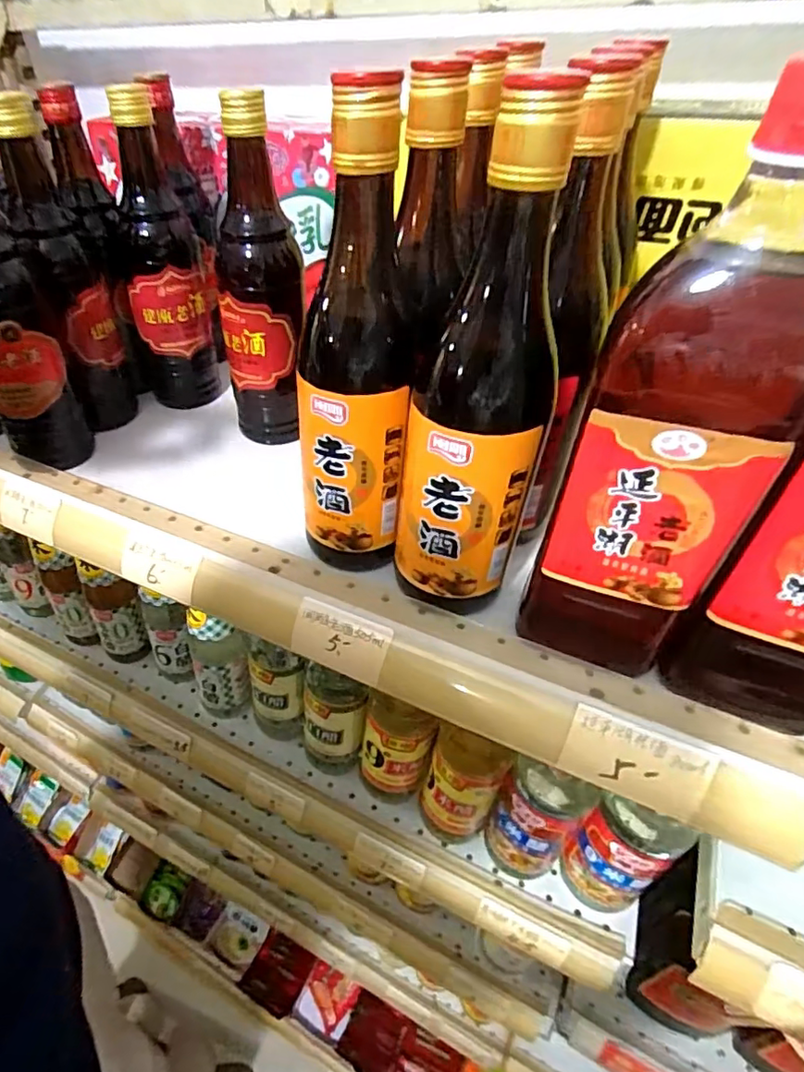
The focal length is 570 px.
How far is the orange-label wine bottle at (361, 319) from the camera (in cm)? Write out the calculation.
Opposite edges: (354, 71), (354, 569)
Actual size ≈ 27.5 cm
Size in pixels = 569 − 71 = 498 px
Distance = focal length × actual size ÷ size in pixels = 570 × 27.5 ÷ 498 = 31.5 cm
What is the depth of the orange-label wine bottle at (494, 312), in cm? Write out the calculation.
Opposite edges: (578, 72), (425, 600)
Actual size ≈ 27.2 cm
Size in pixels = √((578 − 425)² + (600 − 72)²) = 550 px
Distance = focal length × actual size ÷ size in pixels = 570 × 27.2 ÷ 550 = 28.2 cm
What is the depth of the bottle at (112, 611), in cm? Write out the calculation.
Opposite edges: (89, 563), (122, 663)
Actual size ≈ 12.4 cm
Size in pixels = √((122 − 89)² + (663 − 563)²) = 105 px
Distance = focal length × actual size ÷ size in pixels = 570 × 12.4 ÷ 105 = 67.3 cm
